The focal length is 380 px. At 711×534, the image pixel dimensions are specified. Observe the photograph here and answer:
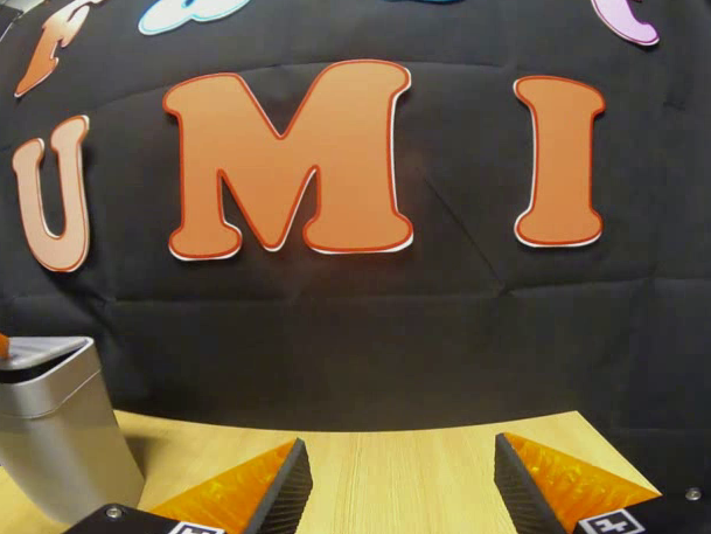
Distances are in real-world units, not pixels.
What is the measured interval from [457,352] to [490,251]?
0.776 ft

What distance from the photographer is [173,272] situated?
2.168ft

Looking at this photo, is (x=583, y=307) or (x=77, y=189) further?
(x=583, y=307)

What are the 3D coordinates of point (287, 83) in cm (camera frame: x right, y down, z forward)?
(-13.0, -38.0, 60.2)

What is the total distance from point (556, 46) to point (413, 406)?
3.139 ft

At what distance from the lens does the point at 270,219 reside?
641 millimetres

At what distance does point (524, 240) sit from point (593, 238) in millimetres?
173

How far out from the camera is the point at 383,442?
0.700 metres

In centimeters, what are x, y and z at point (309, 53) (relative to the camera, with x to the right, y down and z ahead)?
(-9.6, -45.8, 59.7)

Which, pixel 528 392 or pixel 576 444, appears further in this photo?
pixel 528 392

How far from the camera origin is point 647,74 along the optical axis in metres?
0.602

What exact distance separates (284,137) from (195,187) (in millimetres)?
189

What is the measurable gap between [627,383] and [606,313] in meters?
0.260

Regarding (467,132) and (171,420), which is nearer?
(467,132)

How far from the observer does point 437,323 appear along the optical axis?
0.696 m

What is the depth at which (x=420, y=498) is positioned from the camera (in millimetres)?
521

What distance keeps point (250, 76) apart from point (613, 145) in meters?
0.767

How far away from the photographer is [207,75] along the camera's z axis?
58.8 centimetres

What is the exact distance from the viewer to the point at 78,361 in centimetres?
45.4

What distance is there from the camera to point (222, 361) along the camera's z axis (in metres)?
0.702

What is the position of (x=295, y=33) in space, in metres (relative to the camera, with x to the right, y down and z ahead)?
(-0.128, -0.515, 0.588)
